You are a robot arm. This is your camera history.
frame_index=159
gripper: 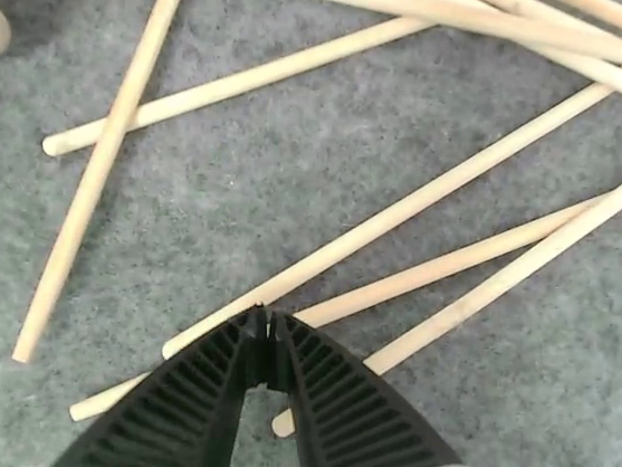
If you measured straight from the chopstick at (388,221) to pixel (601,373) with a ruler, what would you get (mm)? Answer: 75
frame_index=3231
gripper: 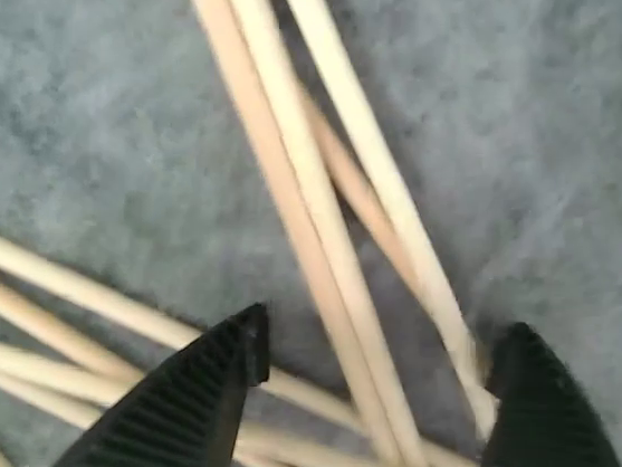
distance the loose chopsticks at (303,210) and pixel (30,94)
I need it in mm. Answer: 63
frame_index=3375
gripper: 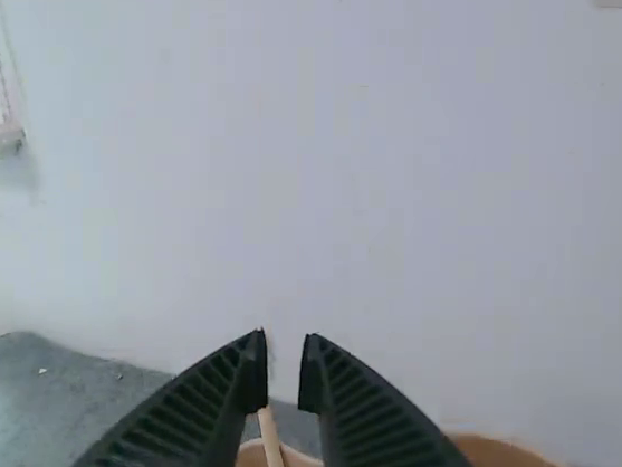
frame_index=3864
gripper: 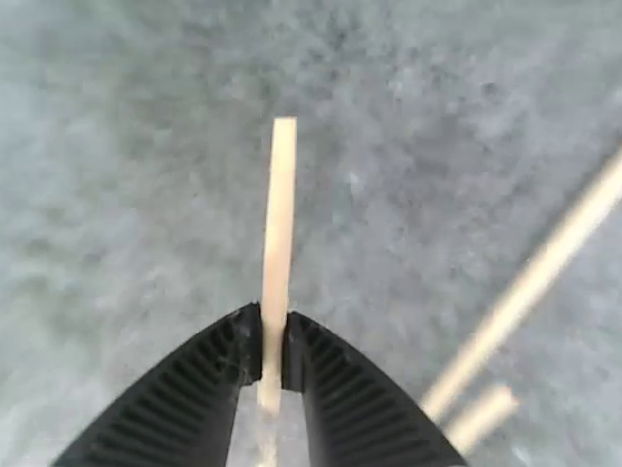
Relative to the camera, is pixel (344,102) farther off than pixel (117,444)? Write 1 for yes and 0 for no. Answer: 1
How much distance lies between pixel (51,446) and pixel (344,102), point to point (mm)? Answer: 166
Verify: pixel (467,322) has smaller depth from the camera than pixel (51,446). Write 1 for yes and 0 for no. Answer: 1
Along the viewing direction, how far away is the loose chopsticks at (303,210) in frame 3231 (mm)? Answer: 116
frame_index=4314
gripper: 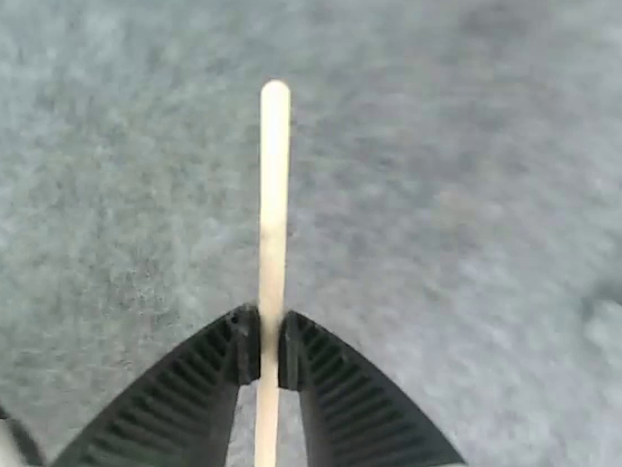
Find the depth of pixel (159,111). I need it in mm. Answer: 169
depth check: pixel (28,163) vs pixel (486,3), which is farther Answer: pixel (486,3)
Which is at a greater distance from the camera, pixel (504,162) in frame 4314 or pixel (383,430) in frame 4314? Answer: pixel (504,162) in frame 4314
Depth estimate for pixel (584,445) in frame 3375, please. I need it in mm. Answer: 430
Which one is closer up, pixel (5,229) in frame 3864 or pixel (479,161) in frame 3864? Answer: pixel (479,161) in frame 3864
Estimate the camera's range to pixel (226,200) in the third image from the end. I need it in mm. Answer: 483
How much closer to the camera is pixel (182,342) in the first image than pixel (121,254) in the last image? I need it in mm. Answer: 41
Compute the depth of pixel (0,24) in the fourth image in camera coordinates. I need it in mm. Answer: 137
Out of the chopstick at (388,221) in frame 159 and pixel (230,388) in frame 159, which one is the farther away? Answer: chopstick at (388,221) in frame 159
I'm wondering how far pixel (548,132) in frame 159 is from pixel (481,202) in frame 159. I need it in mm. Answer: 31
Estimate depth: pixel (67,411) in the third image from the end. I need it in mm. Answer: 542
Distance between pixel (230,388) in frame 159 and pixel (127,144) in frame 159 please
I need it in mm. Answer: 80
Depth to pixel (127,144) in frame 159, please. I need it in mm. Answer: 146
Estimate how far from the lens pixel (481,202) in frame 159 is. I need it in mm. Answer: 154
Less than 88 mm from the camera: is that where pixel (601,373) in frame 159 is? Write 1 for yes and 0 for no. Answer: 0
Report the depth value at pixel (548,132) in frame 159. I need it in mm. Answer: 159
